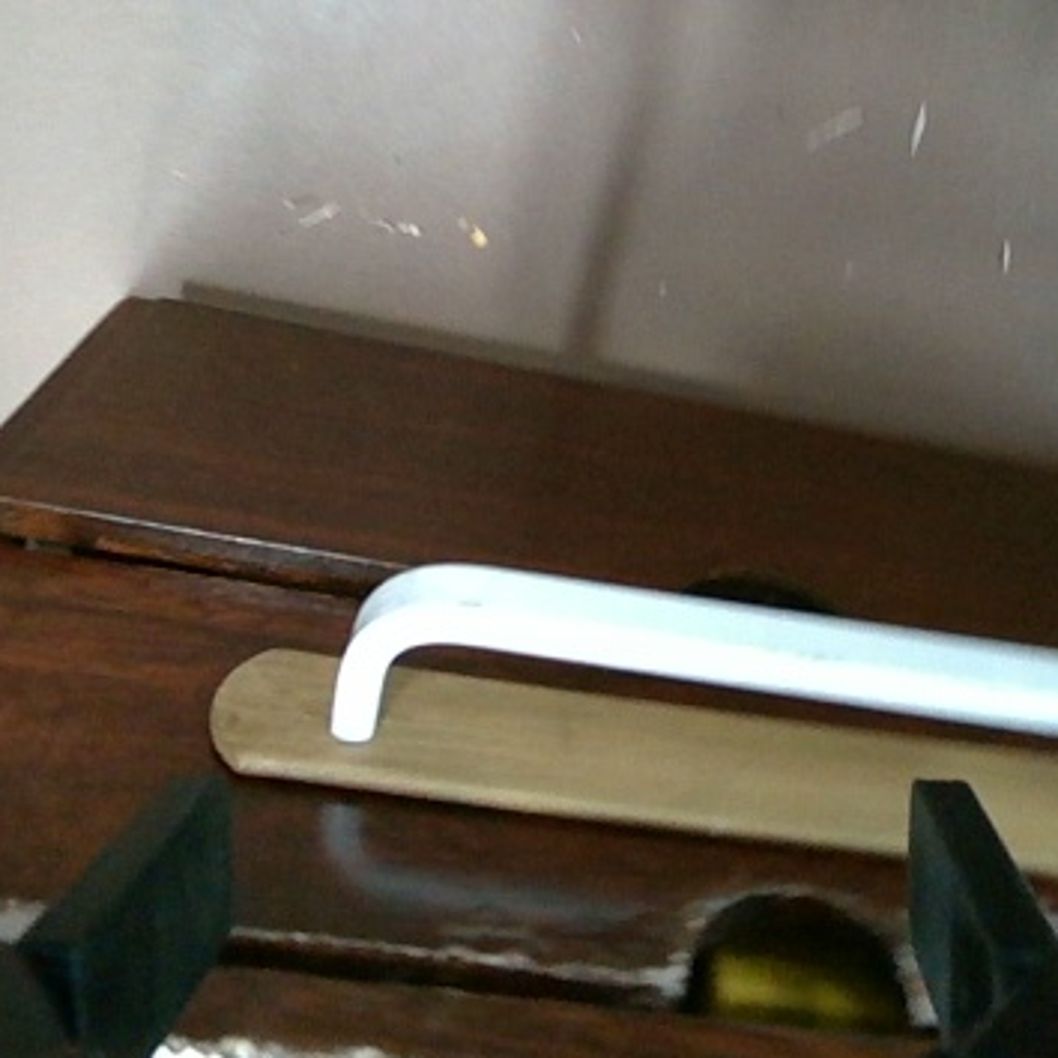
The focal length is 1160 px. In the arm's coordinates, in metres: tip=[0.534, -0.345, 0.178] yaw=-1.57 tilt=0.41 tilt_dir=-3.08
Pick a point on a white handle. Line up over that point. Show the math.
White handle: pixel (443, 605)
Going straight down, the gripper lands at: (585, 279)
Error right in the picture ≈ -0.020 m
Error up in the picture ≈ 0.014 m (measured parallel to the ground, though from here the point appears below the landing spot)
Picture right, in the arm's axes = (cos(yaw), sin(yaw)) = (cos(-1.57), sin(-1.57)) = (0.001, -1.000)
Picture up, in the arm's axes = (-sin(yaw), cos(yaw)) = (1.000, 0.001)
Move = error right × picture right + error up × picture up = -0.020 × (0.001, -1.000) + 0.014 × (1.000, 0.001) = (0.014, 0.020) m
Goal = tip + move = (0.534, -0.345) + (0.014, 0.020) = (0.548, -0.325) m
Length of the move = √(0.014² + 0.020²) = 0.024 m
Lined up before moving (within 0.02 m)? 0.024 ≥ 0.02, so no
